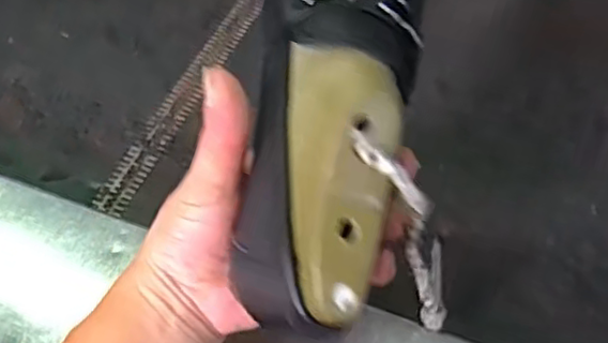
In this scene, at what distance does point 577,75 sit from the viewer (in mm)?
614

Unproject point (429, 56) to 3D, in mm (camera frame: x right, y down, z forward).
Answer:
(108, -99, 610)

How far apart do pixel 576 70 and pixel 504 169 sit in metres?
0.142

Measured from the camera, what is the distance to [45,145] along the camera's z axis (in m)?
0.555

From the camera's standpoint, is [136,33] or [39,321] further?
[136,33]

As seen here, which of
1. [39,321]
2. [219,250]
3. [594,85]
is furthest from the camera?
[594,85]

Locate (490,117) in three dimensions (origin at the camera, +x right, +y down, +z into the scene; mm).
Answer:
(150, -44, 576)

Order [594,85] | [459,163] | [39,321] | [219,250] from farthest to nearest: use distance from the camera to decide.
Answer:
1. [594,85]
2. [459,163]
3. [39,321]
4. [219,250]

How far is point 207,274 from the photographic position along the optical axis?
1.141 feet

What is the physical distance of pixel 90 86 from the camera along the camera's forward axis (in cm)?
60.1

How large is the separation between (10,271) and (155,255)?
0.140 m

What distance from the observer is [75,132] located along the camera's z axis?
56.6 centimetres

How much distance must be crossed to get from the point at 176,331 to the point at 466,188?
264mm

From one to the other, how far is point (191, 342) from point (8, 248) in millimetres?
170

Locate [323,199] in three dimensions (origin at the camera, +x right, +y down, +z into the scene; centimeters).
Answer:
(0.8, 1.1, 28.4)

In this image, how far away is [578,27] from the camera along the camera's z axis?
0.658m

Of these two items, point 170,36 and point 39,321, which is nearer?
point 39,321

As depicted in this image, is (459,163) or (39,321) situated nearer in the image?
(39,321)

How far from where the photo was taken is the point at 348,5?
31.6 centimetres

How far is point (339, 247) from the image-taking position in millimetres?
285

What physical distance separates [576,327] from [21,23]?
0.531m

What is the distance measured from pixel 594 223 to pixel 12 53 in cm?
50.2

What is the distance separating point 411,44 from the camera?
1.103ft
